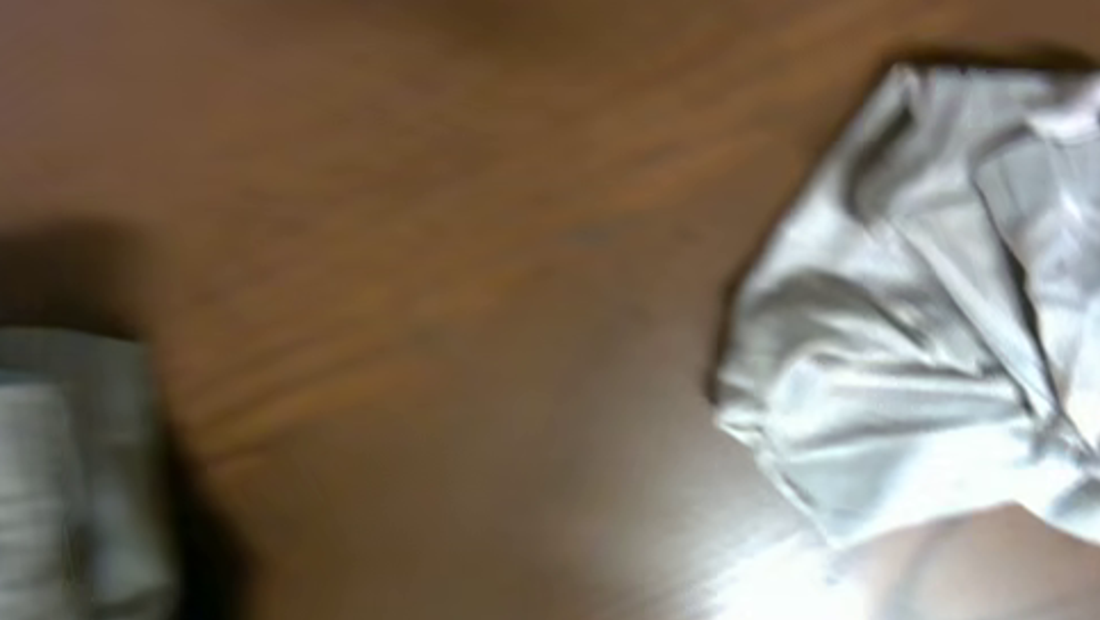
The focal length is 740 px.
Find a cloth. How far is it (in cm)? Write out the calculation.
Position in the image: (1051, 315)
Endpoints: (1045, 74), (1045, 520)
Apparent size = 520 - 74 = 446 px
Actual size ≈ 19.3 cm
Depth = focal length · actual size / apparent size = 740 · 19.3 / 446 = 32.0 cm
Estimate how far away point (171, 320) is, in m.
0.324
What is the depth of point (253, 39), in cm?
30.3
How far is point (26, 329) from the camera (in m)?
0.296
